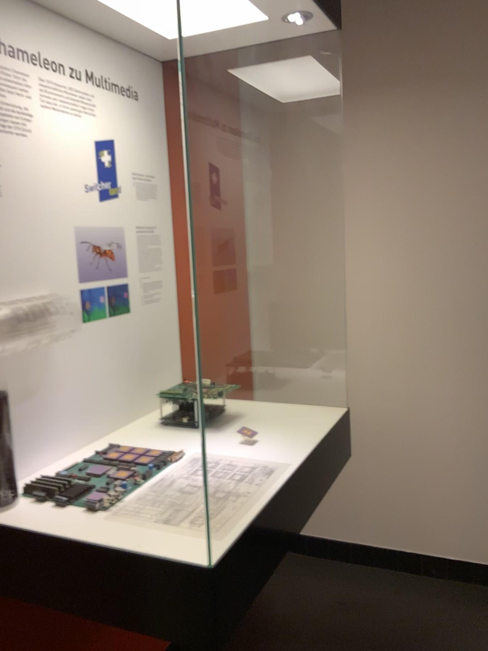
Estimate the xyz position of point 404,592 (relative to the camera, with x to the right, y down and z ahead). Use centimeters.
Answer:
(63, 105, 233)

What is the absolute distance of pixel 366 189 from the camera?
2.32m

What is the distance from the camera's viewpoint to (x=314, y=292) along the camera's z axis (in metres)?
2.47

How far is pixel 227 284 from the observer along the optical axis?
2.39 metres

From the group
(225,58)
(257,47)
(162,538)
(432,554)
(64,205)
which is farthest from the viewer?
(432,554)

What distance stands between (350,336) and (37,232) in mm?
1445

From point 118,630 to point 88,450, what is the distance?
28.2 inches

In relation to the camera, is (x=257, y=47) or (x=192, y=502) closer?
(x=192, y=502)

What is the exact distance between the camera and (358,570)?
2.46 m

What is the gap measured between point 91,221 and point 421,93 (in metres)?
1.38

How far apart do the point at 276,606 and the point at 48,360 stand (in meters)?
1.44

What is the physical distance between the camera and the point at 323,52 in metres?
1.69

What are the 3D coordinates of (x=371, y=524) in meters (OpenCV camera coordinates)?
(0.55, 0.85, 2.52)

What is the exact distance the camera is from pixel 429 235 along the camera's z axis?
88.9 inches

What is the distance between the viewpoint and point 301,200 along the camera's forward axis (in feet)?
8.02

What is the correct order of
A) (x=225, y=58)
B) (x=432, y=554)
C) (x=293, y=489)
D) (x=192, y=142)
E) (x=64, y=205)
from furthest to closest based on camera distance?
(x=432, y=554) → (x=192, y=142) → (x=225, y=58) → (x=64, y=205) → (x=293, y=489)

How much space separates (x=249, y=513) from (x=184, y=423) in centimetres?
54

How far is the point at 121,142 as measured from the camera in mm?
1638

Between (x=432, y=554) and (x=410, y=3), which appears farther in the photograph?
(x=432, y=554)

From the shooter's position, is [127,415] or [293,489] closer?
[293,489]

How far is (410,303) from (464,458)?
65cm

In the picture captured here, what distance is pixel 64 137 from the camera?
1.43 m

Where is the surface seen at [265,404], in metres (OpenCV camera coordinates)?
(0.07, 0.24, 1.81)
